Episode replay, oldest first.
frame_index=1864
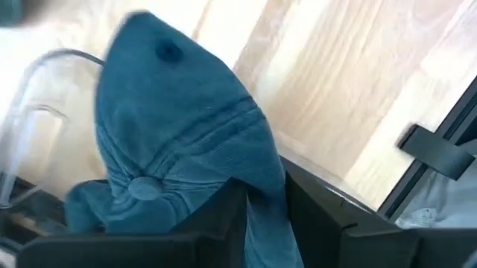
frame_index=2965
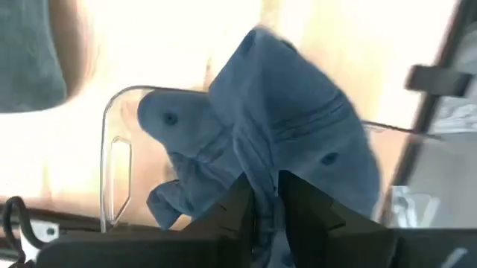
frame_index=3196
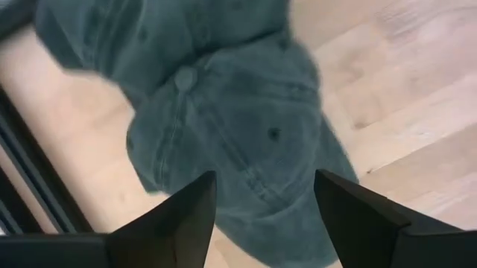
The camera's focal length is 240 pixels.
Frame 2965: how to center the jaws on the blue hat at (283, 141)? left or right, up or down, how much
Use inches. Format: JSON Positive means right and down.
{"right_in": 0.5, "down_in": -0.4}

